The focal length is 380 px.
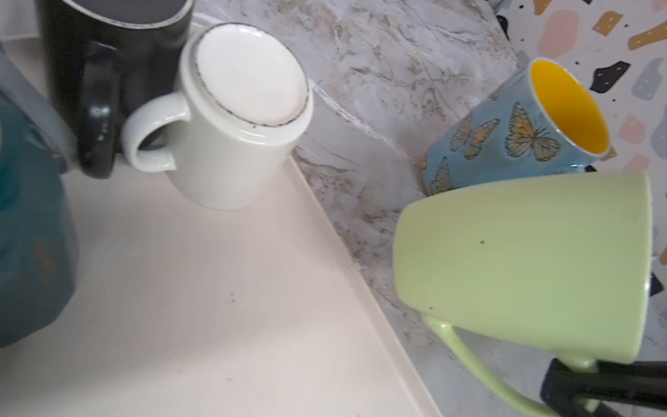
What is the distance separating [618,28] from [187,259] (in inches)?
24.29

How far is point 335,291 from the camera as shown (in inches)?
11.18

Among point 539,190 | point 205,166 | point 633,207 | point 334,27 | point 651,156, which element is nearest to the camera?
point 633,207

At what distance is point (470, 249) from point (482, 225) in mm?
12

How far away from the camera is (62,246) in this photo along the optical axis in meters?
0.15

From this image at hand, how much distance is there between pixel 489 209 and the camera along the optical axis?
20.2cm

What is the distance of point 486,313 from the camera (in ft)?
0.65

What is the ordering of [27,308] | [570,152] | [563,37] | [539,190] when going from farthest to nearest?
[563,37]
[570,152]
[539,190]
[27,308]

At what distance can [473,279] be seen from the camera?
0.20 meters

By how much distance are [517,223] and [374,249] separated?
0.14 metres

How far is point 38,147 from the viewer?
12.8 cm

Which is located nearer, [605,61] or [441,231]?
[441,231]

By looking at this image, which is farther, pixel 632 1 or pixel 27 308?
pixel 632 1

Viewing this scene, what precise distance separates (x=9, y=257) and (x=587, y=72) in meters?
0.69

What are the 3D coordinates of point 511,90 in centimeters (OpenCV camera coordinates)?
(12.8, -8.0, 32.3)

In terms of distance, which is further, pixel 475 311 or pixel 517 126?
pixel 517 126

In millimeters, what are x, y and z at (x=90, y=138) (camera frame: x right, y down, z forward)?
(-118, -32, 170)

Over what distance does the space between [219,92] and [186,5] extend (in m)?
0.04

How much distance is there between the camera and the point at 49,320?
0.17m

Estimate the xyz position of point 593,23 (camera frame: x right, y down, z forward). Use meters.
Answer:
(0.334, -0.226, 0.602)

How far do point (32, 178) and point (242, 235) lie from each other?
15.0 centimetres

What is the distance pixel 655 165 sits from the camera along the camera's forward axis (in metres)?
0.56

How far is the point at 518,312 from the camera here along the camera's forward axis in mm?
189
